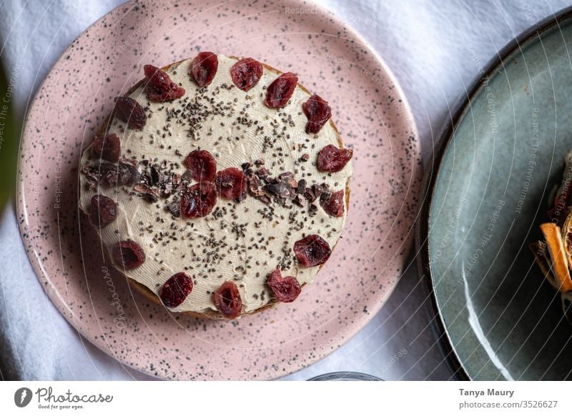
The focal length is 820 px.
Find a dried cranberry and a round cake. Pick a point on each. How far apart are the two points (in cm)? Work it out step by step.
Dried cranberry: pixel (160, 85), depth ≈ 36.3 cm
Round cake: pixel (217, 185), depth ≈ 36.5 cm
Gap across the image ≈ 5.1 cm
Depth gap = 36.5 - 36.3 = 0.2 cm
Total distance = sqrt(gap across the image^2 + depth gap^2) = sqrt(5.1^2 + 0.2^2) = 5.1 cm
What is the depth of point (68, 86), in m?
0.38
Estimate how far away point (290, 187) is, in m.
0.37
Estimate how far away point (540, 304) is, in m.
0.40
